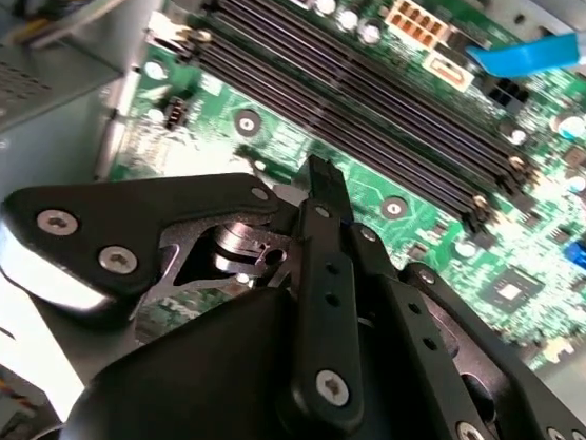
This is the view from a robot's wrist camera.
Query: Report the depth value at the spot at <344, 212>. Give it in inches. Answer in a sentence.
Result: As far as I can tell, the spot at <344, 212> is 5.3 in from the camera.
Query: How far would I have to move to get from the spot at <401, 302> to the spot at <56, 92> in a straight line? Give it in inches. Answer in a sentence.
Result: Going straight from the spot at <401, 302> to the spot at <56, 92> covers 5.5 in.
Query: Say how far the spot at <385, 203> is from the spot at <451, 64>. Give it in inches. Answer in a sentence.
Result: The direct distance between the spot at <385, 203> and the spot at <451, 64> works out to 2.5 in.
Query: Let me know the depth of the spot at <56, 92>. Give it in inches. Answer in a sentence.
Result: In this image, the depth of the spot at <56, 92> is roughly 5.9 in.
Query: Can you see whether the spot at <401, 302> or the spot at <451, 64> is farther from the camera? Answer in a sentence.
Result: Of the spot at <401, 302> and the spot at <451, 64>, the camera is farther from the spot at <451, 64>.
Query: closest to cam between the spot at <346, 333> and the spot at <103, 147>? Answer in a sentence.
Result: From the camera's viewpoint, the closer of the spot at <346, 333> and the spot at <103, 147> is the spot at <346, 333>.
